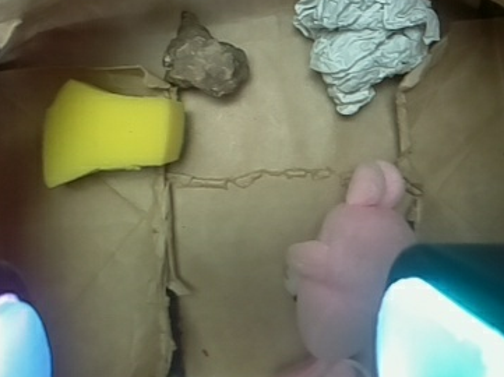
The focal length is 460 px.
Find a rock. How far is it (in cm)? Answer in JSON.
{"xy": [197, 62], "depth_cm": 18.6}
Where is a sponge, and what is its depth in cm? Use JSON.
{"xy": [98, 129], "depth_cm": 18.3}
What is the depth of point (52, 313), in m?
0.213
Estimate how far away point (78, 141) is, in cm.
18.5
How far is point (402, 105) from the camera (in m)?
0.191
